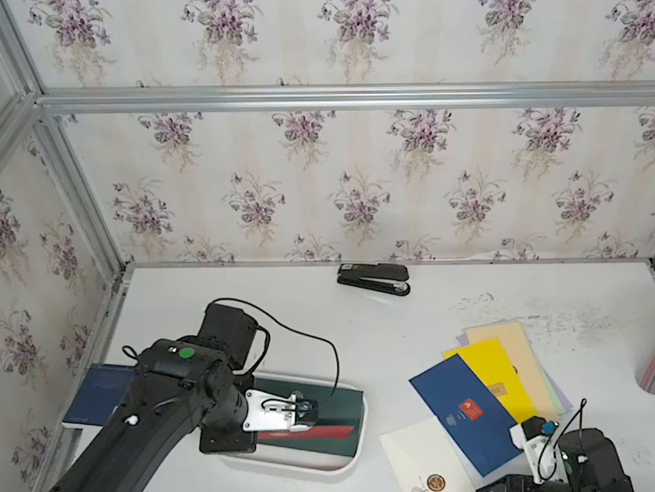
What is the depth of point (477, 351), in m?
1.084
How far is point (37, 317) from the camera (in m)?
0.992
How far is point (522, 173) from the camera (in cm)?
112.5
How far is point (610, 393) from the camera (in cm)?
103.0
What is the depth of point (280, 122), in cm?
103.8
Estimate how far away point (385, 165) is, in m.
1.100
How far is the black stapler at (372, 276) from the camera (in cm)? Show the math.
Opposite edges: (335, 271), (409, 282)
Physical size ≈ 15.7 cm
Size in pixels = √((409 - 335)² + (282 - 271)²) = 75 px
Focal length ≈ 580 px
Depth = focal length · physical size / size in pixels = 580 · 15.7 / 75 = 121.4 cm
